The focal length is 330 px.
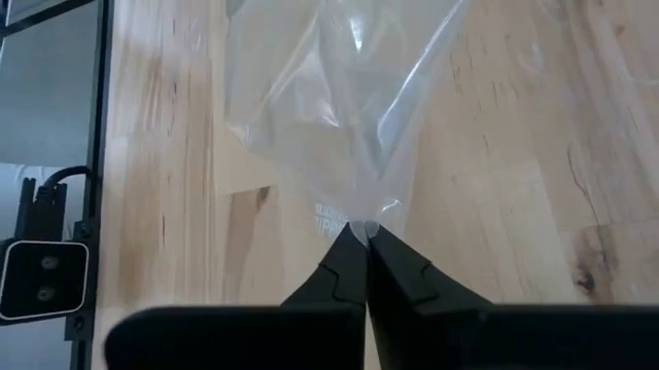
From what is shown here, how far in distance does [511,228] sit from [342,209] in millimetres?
80

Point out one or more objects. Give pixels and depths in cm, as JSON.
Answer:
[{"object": "wrapper", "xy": [340, 103], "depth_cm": 18.2}]

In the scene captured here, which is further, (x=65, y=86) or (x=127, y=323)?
(x=65, y=86)

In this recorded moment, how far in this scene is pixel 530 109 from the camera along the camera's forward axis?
15.7 cm

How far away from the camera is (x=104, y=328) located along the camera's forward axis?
0.702 ft

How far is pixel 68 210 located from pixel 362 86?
0.21 metres

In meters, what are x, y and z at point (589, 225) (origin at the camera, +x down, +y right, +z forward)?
(0.018, 0.112, 0.140)

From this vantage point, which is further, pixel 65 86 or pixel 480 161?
pixel 65 86

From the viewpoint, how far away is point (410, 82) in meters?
0.18

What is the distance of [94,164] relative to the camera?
0.815 ft

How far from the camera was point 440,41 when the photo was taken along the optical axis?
178mm

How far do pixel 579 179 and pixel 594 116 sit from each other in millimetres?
30

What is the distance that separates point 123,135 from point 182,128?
0.06 metres

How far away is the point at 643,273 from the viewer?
132 millimetres

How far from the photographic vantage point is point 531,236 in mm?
147

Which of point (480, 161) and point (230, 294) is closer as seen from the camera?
point (480, 161)

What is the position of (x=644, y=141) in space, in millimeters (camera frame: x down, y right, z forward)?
(-18, 135, 140)

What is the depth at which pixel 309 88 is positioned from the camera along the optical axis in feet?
0.63
